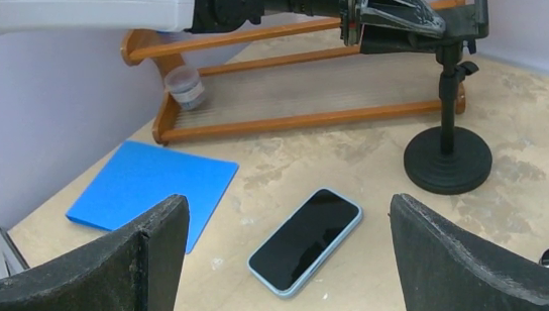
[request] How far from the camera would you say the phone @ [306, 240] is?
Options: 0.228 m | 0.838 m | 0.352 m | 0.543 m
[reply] 0.543 m
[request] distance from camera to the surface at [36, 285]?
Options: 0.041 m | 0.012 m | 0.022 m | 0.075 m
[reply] 0.075 m
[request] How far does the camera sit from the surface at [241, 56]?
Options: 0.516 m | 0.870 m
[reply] 0.870 m
